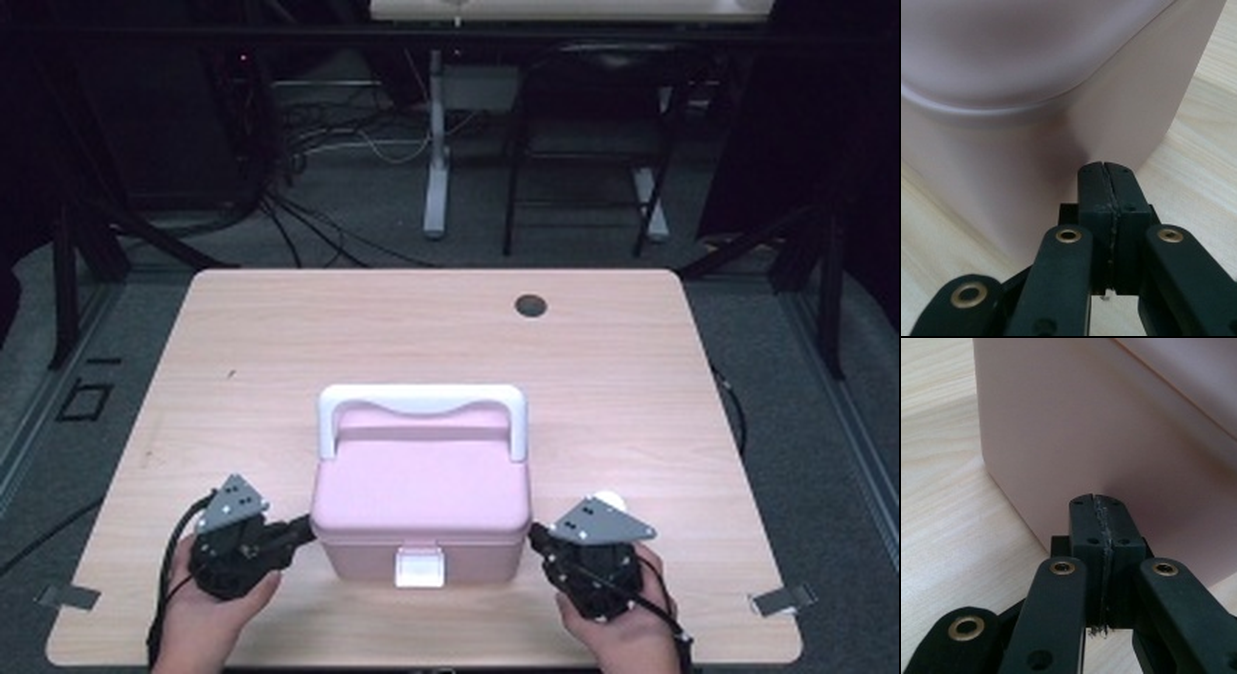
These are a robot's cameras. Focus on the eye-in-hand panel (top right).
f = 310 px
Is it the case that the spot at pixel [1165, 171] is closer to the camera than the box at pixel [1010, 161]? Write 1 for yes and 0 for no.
0
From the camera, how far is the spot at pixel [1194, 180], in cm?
Maybe 19.9 centimeters.
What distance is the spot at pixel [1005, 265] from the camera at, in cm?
Somewhere near 16.5 centimeters.
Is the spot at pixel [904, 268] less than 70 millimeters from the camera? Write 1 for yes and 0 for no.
0
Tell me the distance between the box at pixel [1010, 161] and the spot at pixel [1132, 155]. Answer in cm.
It's about 10.7 centimeters.
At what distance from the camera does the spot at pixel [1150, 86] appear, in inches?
Estimated at 4.8 inches.
